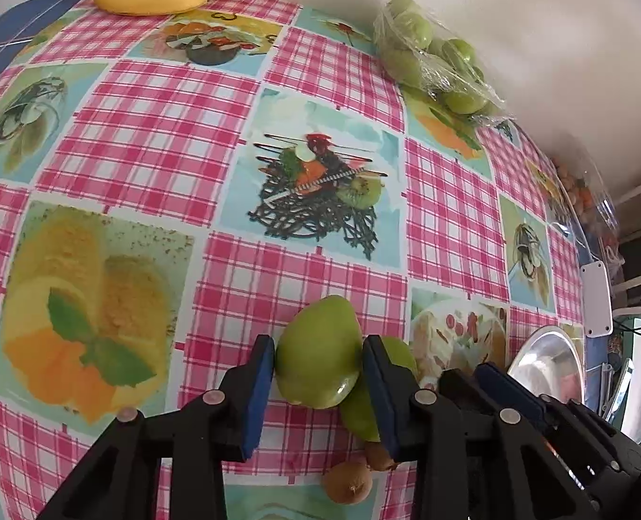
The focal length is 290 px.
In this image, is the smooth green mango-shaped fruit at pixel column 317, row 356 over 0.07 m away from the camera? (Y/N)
Y.
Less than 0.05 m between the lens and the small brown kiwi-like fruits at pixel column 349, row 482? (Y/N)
N.
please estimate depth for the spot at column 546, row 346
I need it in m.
Approx. 0.206 m.
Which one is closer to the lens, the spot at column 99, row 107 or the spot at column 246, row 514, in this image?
The spot at column 246, row 514.
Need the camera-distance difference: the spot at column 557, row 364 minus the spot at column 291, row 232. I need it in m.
Approx. 0.056 m.
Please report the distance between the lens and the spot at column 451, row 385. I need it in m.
Approx. 0.130 m.
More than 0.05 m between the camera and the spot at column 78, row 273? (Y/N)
Y.
